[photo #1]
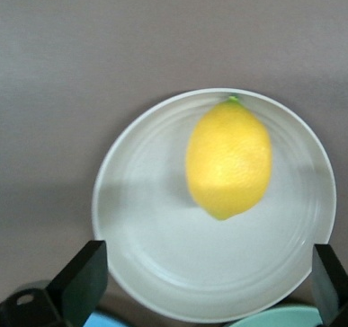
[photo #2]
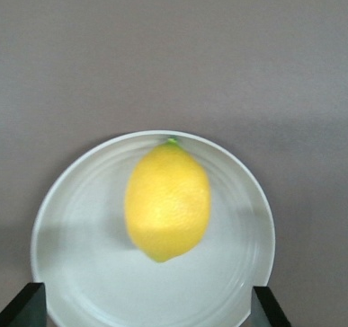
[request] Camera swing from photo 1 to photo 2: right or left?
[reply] right
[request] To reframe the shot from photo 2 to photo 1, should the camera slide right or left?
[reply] left
